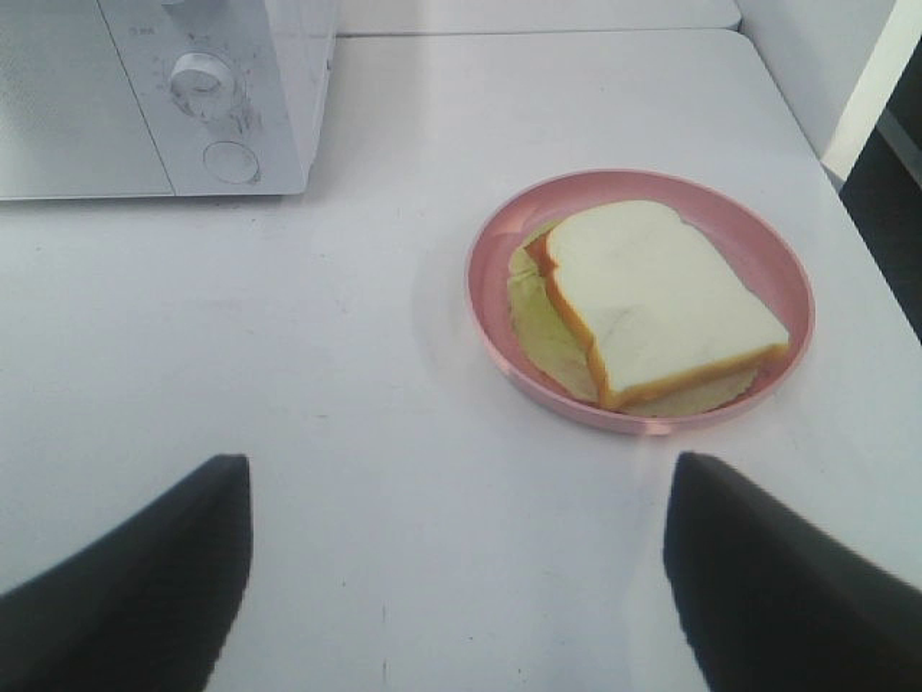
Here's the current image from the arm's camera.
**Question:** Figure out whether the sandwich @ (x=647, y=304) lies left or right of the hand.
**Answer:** right

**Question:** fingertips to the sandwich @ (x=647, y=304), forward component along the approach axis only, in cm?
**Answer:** 27.5 centimeters

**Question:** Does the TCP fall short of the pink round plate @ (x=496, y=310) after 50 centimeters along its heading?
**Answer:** no

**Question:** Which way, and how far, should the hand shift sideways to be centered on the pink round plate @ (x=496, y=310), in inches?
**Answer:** right by 1.1 inches

